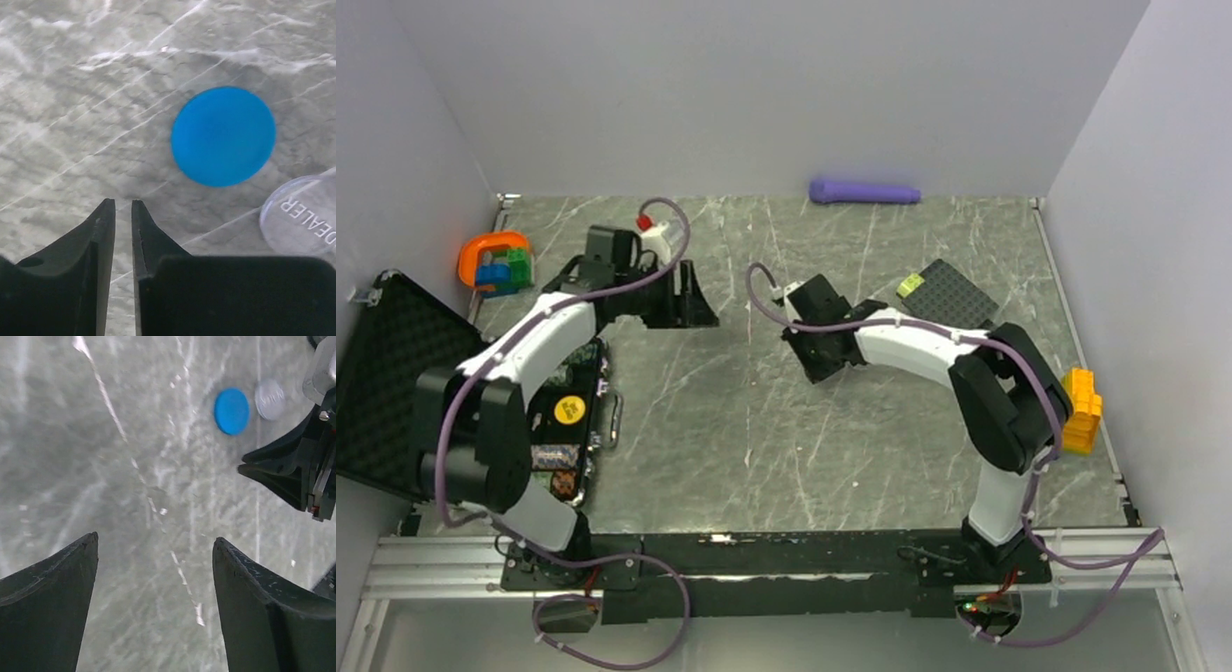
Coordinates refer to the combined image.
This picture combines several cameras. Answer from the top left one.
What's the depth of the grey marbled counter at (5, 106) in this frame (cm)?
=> 14.9 centimetres
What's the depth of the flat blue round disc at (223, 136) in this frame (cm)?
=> 14.9 centimetres
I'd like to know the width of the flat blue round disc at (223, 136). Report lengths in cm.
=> 5.1 centimetres
